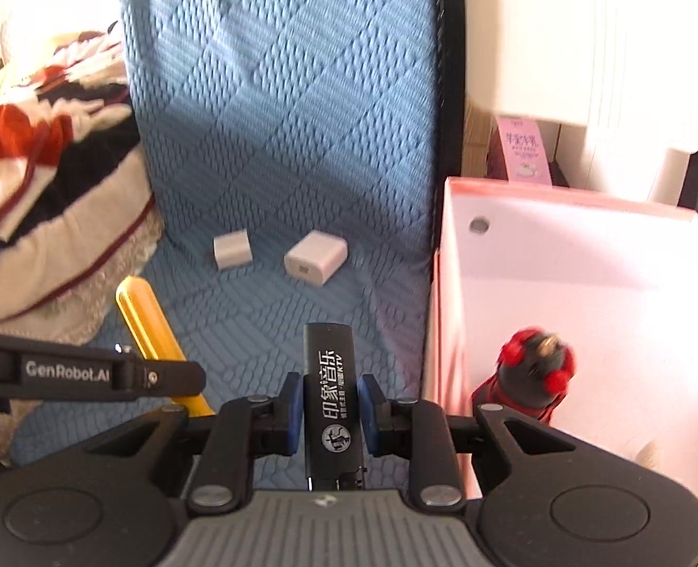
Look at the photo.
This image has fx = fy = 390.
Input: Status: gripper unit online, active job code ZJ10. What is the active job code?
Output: The active job code is ZJ10.
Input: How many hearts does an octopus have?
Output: An octopus has three hearts.
Input: What's the depth to the point at (295, 76)? (Unit: cm)
Output: Estimated at 32.9 cm.
Input: Verify: the point at (76, 561) has smaller depth from the camera than the point at (399, 144). Answer yes or no.
Output: yes
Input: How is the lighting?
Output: The lighting is bright, with washed-out areas near the top of the picture.
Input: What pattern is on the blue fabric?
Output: The blue fabric has a quilted, textured pattern of diamonds and short stitched lines.
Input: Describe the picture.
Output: A black gripper holds a dark stick-like object with white lettering in front of a blue quilted surface, with two small white blocks, a yellow object, striped fabric and a pale bin holding a red-and-black item nearby.
Input: Camera-to-black lighter at (331, 401) range? (Unit: cm)
Output: 12.2 cm from the camera.
